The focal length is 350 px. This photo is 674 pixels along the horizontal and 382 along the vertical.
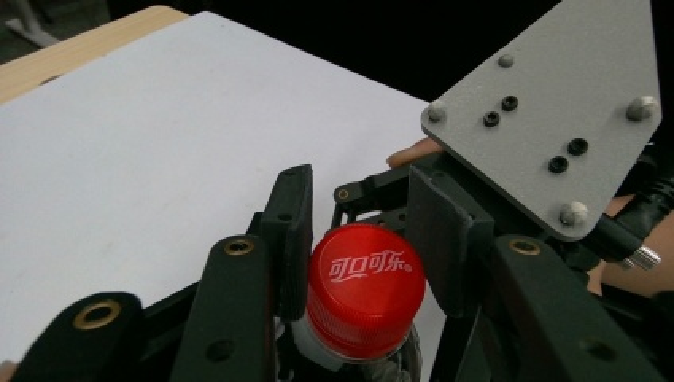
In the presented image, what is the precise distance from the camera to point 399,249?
0.318ft

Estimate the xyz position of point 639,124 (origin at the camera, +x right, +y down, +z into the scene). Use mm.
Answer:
(77, -17, 87)

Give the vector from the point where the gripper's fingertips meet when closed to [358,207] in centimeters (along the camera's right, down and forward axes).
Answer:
(0.1, 0.1, 5.5)

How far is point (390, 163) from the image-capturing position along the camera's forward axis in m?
0.168

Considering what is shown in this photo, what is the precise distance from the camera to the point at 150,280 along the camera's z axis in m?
0.278

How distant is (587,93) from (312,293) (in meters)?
0.092

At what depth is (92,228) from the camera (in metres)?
0.300

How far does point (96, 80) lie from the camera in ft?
1.367

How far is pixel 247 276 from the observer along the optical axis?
0.065m

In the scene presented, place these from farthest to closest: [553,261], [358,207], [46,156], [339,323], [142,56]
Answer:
[142,56], [46,156], [358,207], [339,323], [553,261]

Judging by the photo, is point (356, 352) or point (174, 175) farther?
point (174, 175)

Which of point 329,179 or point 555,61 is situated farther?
point 329,179

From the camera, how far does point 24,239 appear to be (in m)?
0.284

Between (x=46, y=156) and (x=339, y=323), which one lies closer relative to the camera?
(x=339, y=323)

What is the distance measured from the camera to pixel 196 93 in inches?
17.07

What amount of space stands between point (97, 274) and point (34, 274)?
0.045m

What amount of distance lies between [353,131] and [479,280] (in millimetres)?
374

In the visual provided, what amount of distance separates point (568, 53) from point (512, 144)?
0.106ft

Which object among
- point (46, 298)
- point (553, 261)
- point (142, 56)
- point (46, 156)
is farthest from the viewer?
point (142, 56)

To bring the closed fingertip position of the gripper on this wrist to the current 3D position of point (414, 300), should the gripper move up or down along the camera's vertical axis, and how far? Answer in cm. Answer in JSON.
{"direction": "down", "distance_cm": 2.1}

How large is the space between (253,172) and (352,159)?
0.115m

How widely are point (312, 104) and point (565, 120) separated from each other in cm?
39.0

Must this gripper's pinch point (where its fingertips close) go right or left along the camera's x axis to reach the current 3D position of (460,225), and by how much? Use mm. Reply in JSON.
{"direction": "right", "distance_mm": 18}

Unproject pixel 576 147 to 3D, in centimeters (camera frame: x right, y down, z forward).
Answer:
(6.3, -1.2, 9.0)

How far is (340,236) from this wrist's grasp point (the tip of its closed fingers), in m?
0.018

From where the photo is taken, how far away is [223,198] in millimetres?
341

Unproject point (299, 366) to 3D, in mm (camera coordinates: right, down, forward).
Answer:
(-12, 57, 112)
